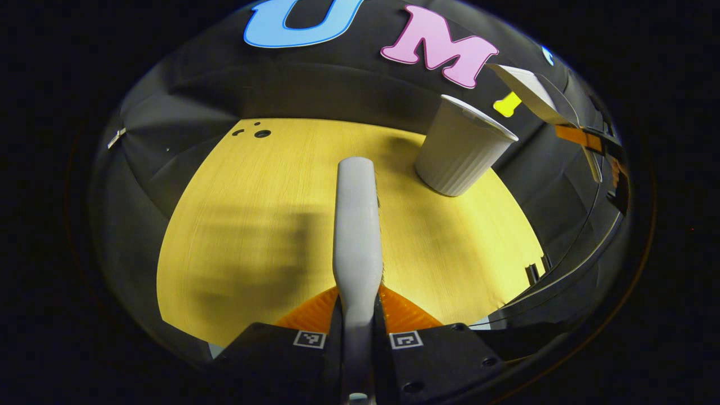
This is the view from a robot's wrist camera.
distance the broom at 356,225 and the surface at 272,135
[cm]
52.2 cm
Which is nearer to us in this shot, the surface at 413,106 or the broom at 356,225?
the broom at 356,225
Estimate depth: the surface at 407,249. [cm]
31.3 cm
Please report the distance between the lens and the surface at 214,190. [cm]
29.9 cm
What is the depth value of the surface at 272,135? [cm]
48.4 cm
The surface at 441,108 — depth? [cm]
34.1 cm
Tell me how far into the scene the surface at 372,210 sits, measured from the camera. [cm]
12.8 cm
